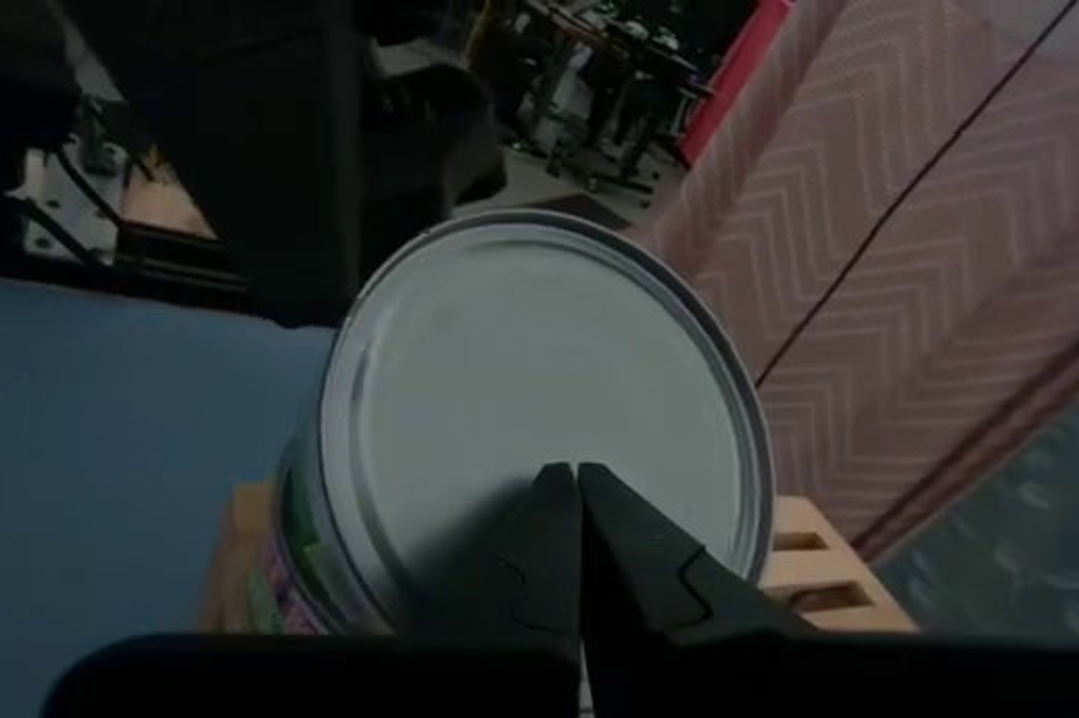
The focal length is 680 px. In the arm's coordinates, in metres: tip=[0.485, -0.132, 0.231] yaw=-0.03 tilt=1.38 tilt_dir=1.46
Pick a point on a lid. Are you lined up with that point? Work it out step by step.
Lid: at (531, 353)
Going straight down, the gripper lands: below the picture
Gap right in the picture: about -0.011 m
Gap up in the picture: about 0.021 m
Picture right, in the arm's axes = (cos(yaw), sin(yaw)) = (cos(-0.03), sin(-0.03)) = (1.000, -0.030)
Picture up, in the arm's axes = (-sin(yaw), cos(yaw)) = (0.030, 1.000)
Move = gap right * picture right + gap up * picture up = -0.011 * (1.000, -0.030) + 0.021 * (0.030, 1.000) = (-0.010, 0.021) m
New position = tip + move = (0.485, -0.132) + (-0.010, 0.021) = (0.475, -0.111) m
Length of the move = sqrt((-0.010)^2 + 0.021^2) = 0.023 m
Lined up (within 0.02 m)? 0.023 >= 0.02, so no
